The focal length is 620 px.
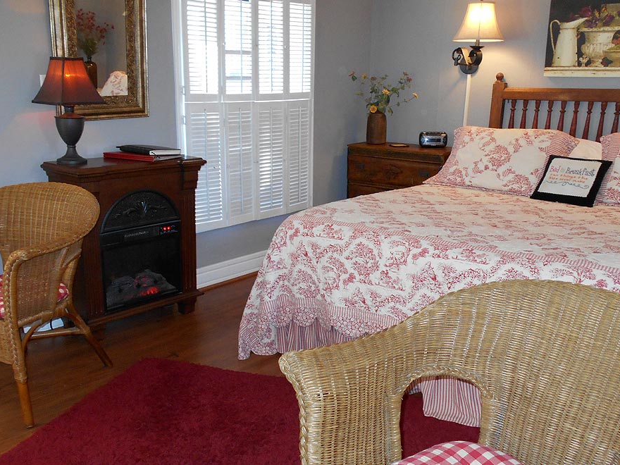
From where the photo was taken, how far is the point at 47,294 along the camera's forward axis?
8.08 feet

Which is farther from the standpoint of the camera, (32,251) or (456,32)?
(456,32)

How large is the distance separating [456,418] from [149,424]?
1193mm

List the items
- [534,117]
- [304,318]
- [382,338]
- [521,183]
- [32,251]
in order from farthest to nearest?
[534,117]
[521,183]
[304,318]
[32,251]
[382,338]

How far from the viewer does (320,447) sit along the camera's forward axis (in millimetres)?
1282

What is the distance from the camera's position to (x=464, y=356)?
1.51 metres

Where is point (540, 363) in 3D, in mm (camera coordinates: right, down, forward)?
(541, 308, 1459)

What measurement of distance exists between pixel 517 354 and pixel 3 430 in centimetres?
190

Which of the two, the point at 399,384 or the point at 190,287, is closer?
the point at 399,384

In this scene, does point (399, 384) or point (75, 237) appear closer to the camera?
point (399, 384)

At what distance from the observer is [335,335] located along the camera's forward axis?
9.25 ft

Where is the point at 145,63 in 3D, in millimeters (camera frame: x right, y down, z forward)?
(-895, -918, 3384)

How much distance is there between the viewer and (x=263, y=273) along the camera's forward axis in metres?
2.91

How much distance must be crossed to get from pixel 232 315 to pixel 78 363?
3.01 feet

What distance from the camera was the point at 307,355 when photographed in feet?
4.29

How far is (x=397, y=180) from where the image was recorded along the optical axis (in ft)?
14.6

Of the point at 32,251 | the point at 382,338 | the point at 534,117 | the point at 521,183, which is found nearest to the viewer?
the point at 382,338

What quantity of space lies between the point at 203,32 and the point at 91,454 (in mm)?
2403

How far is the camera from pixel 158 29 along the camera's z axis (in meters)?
3.45

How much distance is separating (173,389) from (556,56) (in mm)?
3114

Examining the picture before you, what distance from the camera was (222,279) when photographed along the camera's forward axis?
4113mm

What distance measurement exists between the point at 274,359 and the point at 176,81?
1708 millimetres

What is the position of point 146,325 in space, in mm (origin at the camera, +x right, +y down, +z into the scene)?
(-883, 503, 3352)
